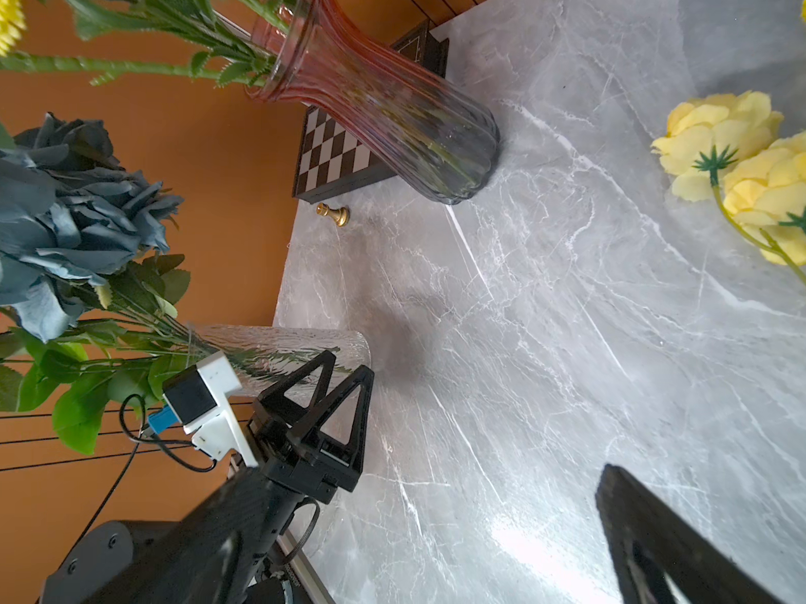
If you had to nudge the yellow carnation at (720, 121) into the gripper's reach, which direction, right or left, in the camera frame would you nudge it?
Left.

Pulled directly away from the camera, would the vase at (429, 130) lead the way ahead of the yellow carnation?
Yes.

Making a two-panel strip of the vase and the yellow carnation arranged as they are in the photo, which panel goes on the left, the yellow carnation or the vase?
The vase.

